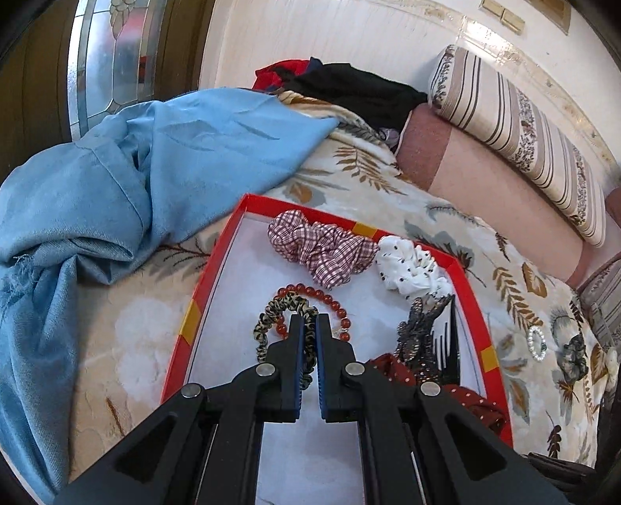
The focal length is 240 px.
In this picture, how far from the camera is the point at <145, 382>? Roughly is fine. -> About 11 cm.
How far is the point at <451, 251> from where the picture was taken? Roughly is fine. -> About 33 cm.
In this picture, how far from the camera is the point at <111, 242>? Roughly is fine. -> About 13 cm.
If you measured from the camera, how much farther would the point at <395, 167> be than the point at <275, 181>? Roughly is fine. -> About 21 cm.
How far does the camera sit from the point at <245, 305>? Roughly is fine. -> About 17 cm.
depth from camera for the point at <444, 198>
Roughly is fine. -> About 52 cm.
